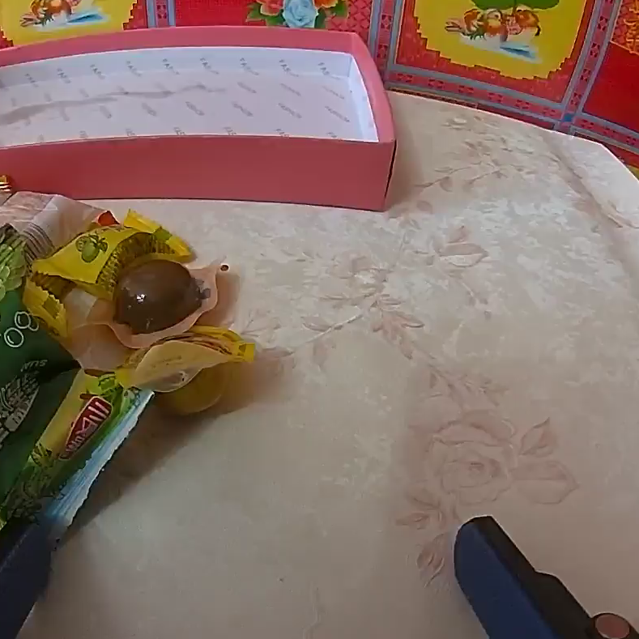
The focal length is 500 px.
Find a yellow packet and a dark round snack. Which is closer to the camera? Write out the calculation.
Yellow packet: at (161, 368), depth ≈ 11.2 cm
Dark round snack: at (156, 291), depth ≈ 14.3 cm
Compare the depths: 11.2 < 14.3
Closer to the camera: yellow packet
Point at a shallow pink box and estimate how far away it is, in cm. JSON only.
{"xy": [165, 112], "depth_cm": 24.7}
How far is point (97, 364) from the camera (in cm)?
14.0
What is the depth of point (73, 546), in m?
0.113
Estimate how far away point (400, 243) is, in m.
0.181
